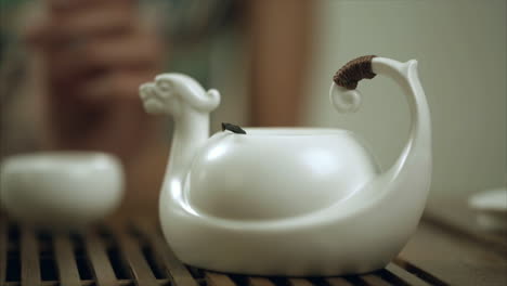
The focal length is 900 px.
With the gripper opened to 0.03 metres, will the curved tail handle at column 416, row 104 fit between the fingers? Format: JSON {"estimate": false}
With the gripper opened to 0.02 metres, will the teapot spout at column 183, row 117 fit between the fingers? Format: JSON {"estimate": false}
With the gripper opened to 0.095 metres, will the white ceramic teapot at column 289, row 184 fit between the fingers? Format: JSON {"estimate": false}
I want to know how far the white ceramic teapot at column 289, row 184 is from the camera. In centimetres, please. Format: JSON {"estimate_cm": 47.5}
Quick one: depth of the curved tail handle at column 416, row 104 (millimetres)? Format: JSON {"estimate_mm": 487}
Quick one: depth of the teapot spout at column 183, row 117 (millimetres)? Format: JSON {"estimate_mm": 545}
